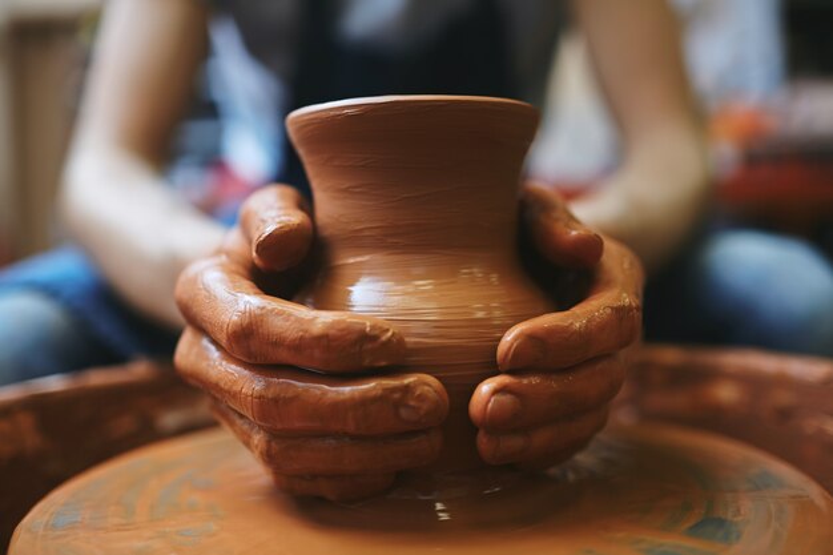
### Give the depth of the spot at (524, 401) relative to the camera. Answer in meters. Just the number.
0.410

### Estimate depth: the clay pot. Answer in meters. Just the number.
0.455

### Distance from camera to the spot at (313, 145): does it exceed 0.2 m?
yes

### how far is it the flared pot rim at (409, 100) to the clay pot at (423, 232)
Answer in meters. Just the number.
0.050

